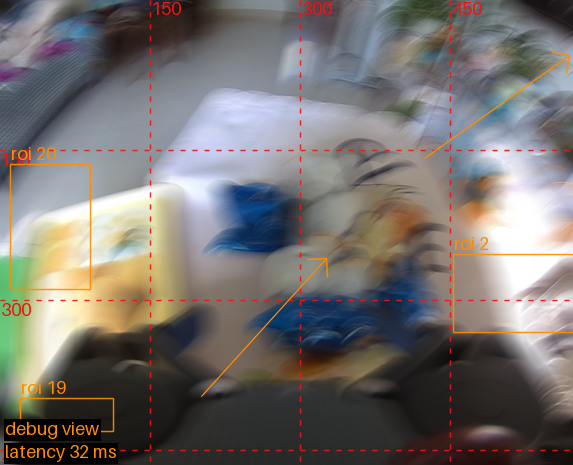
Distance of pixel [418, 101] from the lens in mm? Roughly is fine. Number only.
1000
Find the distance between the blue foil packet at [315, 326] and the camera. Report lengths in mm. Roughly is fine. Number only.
199
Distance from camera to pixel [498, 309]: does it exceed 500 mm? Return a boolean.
False
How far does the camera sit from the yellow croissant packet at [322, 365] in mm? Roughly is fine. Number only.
220
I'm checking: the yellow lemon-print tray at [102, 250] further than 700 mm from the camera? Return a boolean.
False
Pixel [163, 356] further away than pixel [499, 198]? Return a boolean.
False
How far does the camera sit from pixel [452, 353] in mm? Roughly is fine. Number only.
79
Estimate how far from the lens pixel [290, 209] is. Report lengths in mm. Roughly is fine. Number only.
355
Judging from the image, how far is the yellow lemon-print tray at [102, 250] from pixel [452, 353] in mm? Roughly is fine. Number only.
361
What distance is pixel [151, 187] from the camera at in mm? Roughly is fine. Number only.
329
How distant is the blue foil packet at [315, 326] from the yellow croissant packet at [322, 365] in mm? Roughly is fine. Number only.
50
